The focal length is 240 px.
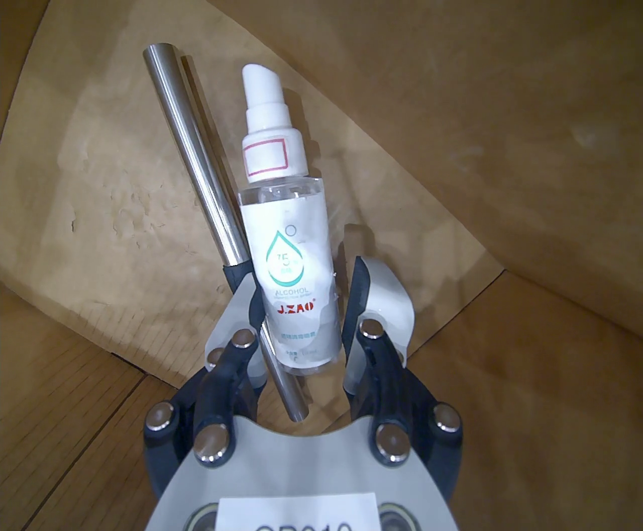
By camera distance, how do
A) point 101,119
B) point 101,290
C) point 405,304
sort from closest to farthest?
point 405,304
point 101,119
point 101,290

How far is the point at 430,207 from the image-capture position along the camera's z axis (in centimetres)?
13.6

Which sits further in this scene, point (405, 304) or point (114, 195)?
point (114, 195)

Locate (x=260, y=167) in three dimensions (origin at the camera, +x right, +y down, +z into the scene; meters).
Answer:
(-0.023, -0.040, 0.100)

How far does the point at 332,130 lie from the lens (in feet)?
0.398

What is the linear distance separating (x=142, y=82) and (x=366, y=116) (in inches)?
4.40

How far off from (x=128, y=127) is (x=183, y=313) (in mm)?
112

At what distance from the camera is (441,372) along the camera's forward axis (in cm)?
14.2

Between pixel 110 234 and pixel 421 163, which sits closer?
pixel 421 163

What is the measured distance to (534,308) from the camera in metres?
0.117

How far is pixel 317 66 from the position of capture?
0.092 meters

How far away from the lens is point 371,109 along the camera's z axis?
9.3 cm

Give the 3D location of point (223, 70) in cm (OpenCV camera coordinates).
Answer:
(-4.4, -9.3, 11.1)

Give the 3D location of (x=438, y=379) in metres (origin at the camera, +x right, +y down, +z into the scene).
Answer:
(0.073, 0.068, 0.141)

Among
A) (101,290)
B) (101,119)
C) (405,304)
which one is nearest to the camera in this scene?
(405,304)

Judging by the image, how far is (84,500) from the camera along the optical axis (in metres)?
0.109

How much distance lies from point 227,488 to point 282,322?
68 millimetres

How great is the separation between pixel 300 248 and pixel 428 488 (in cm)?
8.5

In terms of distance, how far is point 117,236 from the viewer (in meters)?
0.141

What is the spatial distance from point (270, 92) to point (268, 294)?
8.7cm

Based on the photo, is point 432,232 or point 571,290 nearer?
point 571,290

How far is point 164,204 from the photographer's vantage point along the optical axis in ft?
0.446

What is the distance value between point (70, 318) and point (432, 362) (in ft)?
0.806
